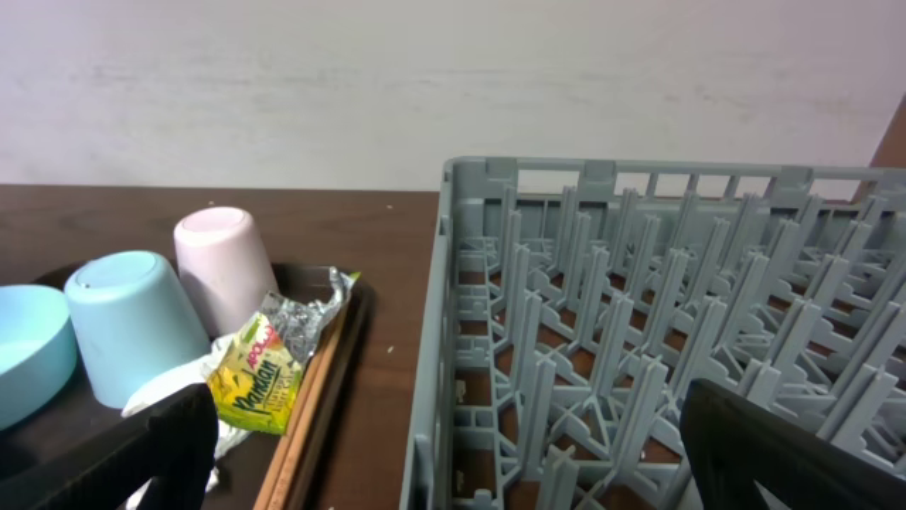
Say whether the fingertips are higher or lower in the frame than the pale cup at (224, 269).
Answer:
Lower.
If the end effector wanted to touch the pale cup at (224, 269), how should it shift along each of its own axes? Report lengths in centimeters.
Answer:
16.5 centimetres to the left, 7.8 centimetres down, 22.5 centimetres forward.
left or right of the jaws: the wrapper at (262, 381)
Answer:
Left.
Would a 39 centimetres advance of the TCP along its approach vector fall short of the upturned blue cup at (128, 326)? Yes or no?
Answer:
No.
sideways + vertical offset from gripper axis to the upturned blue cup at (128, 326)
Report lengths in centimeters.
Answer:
19.6 centimetres to the left, 8.4 centimetres down.
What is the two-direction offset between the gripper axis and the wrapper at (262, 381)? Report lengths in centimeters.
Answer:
12.3 centimetres to the left, 12.9 centimetres down.
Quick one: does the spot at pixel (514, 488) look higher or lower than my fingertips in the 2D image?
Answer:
Lower.
